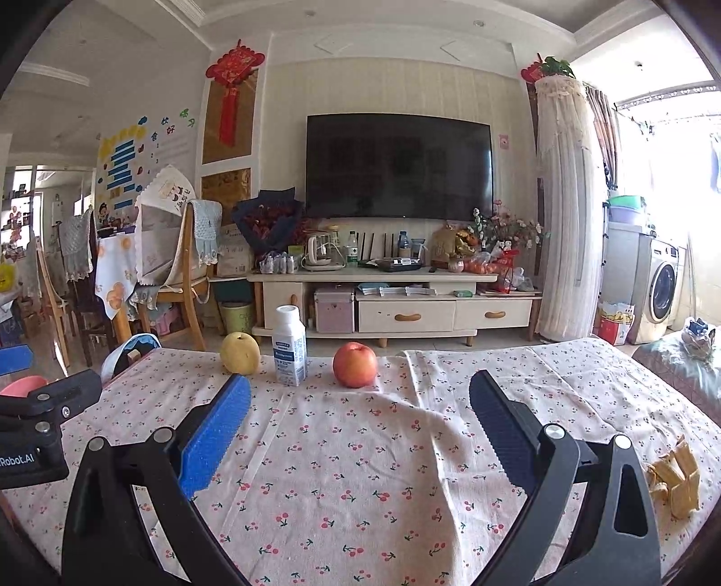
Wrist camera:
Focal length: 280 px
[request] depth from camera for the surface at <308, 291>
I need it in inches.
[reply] 62.7 inches
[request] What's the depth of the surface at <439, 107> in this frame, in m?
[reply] 1.505 metres
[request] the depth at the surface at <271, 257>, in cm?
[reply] 148.2 centimetres
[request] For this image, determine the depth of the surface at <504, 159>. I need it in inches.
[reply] 62.2 inches
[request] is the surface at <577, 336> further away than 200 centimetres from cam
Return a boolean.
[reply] false
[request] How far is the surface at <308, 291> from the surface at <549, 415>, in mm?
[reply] 1413 millimetres
